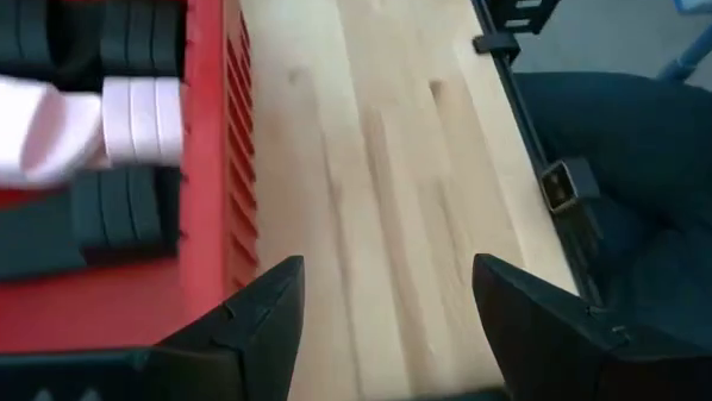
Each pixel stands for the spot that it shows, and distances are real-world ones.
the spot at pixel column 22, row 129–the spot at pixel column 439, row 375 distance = 17.2 inches
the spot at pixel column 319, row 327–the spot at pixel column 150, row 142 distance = 9.4 inches
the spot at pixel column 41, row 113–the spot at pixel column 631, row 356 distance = 18.2 inches
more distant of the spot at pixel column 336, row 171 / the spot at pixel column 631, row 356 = The spot at pixel column 336, row 171
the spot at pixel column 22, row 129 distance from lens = 13.7 inches
